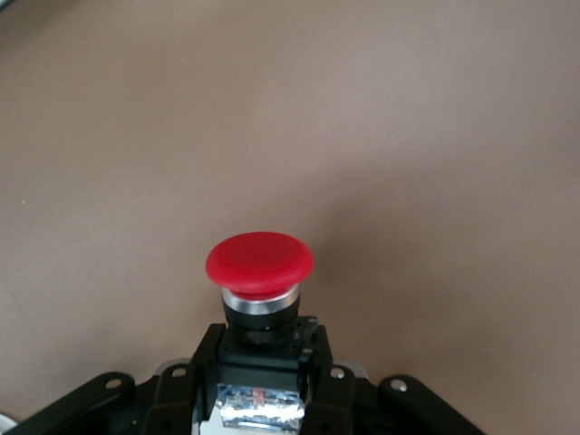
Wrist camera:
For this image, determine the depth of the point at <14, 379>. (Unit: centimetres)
About 52 centimetres.
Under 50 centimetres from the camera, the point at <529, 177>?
Yes.
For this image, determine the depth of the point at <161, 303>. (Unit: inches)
About 17 inches.
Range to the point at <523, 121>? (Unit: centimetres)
About 33 centimetres.
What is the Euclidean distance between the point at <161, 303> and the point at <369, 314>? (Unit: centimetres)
About 26 centimetres.
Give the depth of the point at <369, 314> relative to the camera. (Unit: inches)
About 16 inches.
